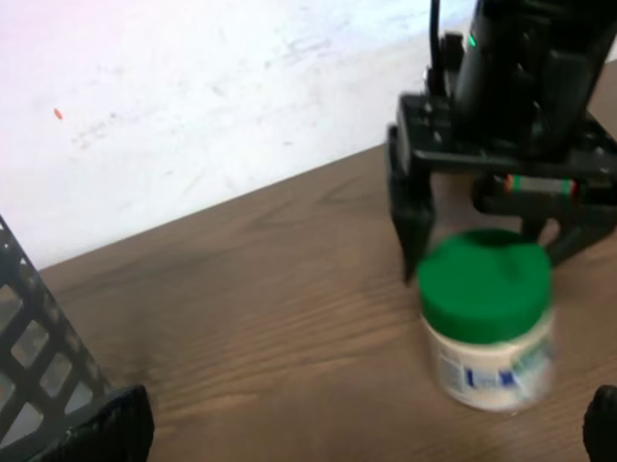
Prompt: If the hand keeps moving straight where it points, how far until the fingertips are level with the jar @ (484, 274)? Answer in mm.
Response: 133 mm

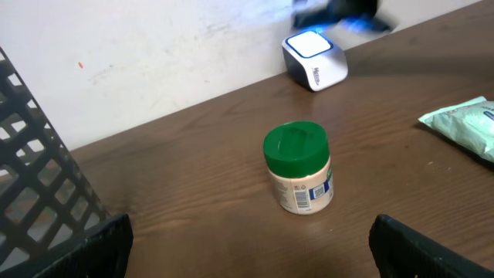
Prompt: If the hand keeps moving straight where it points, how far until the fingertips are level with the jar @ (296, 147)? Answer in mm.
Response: 148 mm

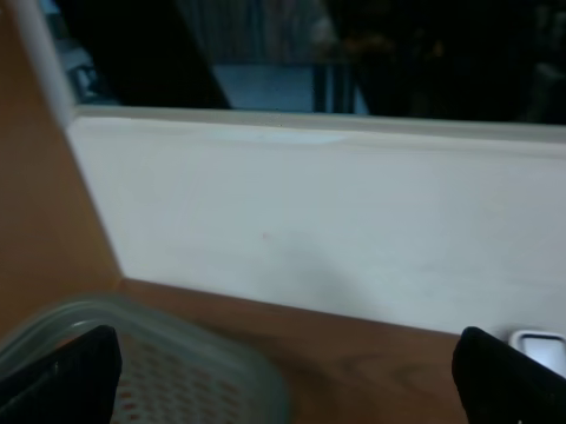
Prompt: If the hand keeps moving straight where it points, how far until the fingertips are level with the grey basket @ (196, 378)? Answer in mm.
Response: 201 mm

